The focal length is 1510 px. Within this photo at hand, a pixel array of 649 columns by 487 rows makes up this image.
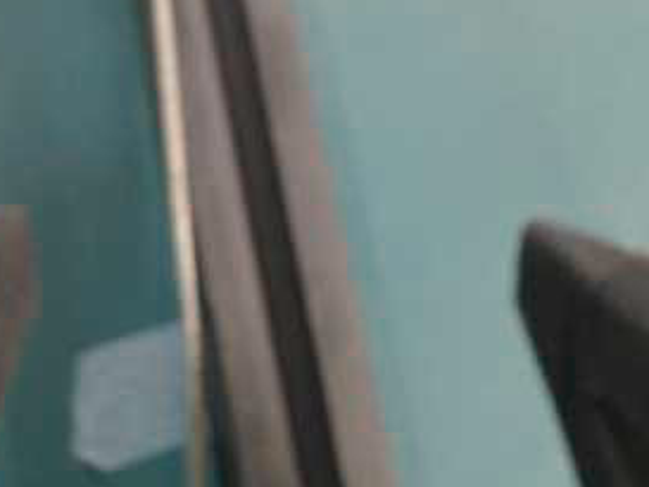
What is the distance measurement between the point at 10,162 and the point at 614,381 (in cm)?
12.5

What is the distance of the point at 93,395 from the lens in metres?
0.22

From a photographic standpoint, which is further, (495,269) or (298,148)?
(495,269)

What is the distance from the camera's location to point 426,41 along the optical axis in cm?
25.7

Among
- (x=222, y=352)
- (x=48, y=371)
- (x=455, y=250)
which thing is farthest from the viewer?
(x=455, y=250)

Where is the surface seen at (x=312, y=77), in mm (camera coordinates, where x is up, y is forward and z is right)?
(28, 250, -2)

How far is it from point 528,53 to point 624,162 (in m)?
0.03

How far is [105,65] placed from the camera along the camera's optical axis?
0.24m

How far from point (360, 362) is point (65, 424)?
0.162ft

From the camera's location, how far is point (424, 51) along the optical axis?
0.26 metres

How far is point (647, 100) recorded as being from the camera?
0.860ft

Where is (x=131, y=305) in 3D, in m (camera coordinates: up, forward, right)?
(-0.009, 0.230, -0.029)

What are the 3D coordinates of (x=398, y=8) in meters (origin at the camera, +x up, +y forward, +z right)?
(0.040, 0.258, 0.013)

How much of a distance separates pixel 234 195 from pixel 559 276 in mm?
65

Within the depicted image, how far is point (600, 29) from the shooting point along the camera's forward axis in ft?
0.87

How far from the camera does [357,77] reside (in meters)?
0.25

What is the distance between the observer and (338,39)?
9.99 inches

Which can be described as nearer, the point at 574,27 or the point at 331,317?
the point at 331,317

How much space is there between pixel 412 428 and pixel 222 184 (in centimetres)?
5.4

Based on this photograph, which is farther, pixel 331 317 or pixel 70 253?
pixel 70 253

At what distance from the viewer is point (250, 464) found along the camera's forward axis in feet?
0.64

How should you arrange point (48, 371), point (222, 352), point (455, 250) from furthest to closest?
point (455, 250) > point (48, 371) > point (222, 352)

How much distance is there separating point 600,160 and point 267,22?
7.4 cm
